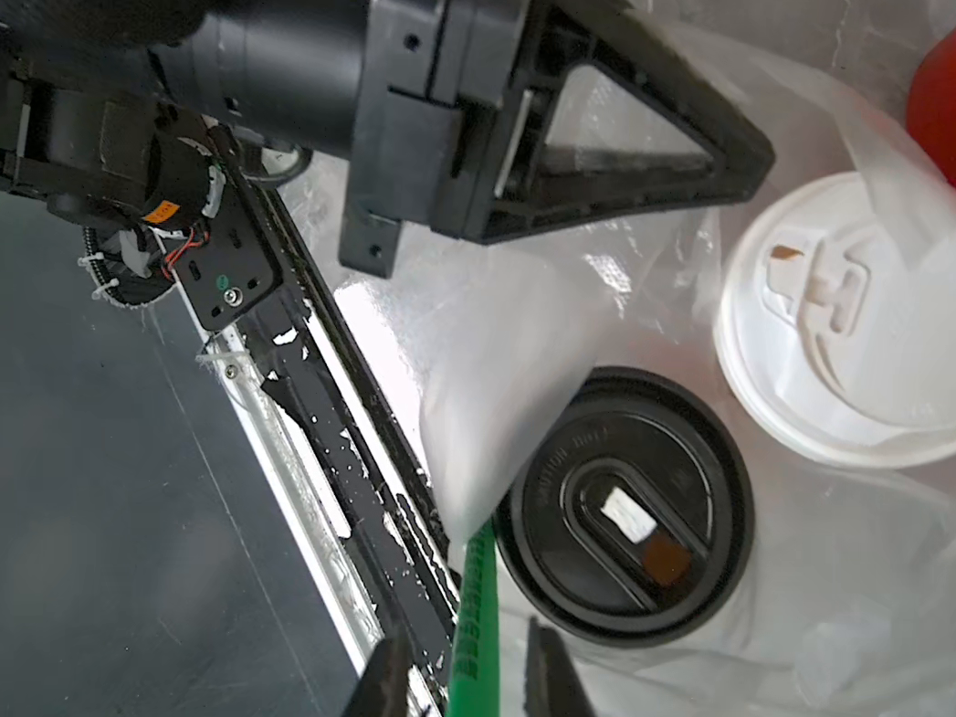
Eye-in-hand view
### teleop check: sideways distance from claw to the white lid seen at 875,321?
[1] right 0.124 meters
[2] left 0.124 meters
[1] right 0.124 meters

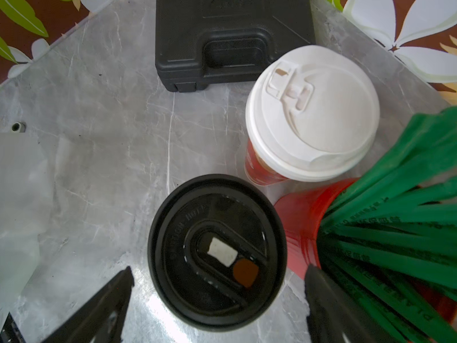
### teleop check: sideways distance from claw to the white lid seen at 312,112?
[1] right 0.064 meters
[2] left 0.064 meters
[1] right 0.064 meters

